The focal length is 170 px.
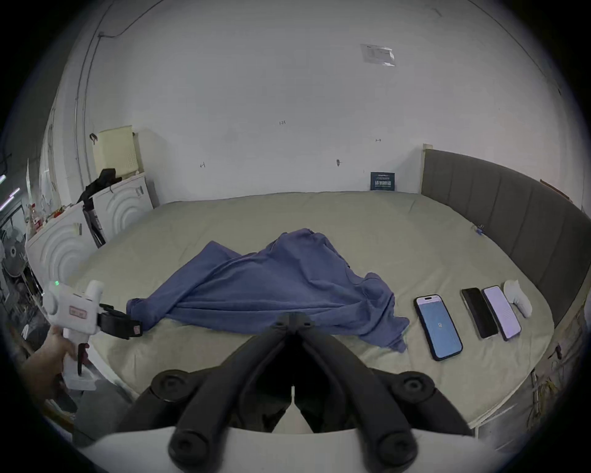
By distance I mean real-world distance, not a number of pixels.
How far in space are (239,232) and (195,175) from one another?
0.907 meters

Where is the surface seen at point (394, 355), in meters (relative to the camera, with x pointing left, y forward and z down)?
(-0.165, 0.217, 0.197)

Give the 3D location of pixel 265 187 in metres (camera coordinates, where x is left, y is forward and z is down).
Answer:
(0.208, 1.165, -0.344)

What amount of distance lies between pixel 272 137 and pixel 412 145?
93.4cm

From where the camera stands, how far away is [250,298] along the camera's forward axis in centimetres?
33.3

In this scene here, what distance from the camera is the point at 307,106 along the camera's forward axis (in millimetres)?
879

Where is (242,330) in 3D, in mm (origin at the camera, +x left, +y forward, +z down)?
(96, 279, 170)

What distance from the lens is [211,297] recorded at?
1.114 ft

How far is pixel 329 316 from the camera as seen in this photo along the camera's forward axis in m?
0.266

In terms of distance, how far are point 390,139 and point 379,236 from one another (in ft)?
2.627

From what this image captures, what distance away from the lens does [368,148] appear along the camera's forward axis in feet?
3.170

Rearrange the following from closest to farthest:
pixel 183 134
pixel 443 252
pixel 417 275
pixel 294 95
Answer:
pixel 417 275, pixel 443 252, pixel 294 95, pixel 183 134

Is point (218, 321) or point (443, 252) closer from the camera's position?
point (218, 321)

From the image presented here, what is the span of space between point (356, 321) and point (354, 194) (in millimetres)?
834

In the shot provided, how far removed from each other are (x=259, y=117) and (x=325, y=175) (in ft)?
1.887

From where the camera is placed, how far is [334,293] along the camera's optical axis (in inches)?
12.85

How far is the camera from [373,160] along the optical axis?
0.996 metres

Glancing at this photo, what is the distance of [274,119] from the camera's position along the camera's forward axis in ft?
3.074

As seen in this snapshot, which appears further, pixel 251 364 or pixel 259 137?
pixel 259 137

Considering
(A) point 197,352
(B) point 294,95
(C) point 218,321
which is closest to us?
(A) point 197,352

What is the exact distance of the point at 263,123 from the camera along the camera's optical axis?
958 mm

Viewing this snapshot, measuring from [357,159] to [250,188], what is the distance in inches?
29.80

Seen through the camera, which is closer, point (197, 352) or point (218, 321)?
point (197, 352)
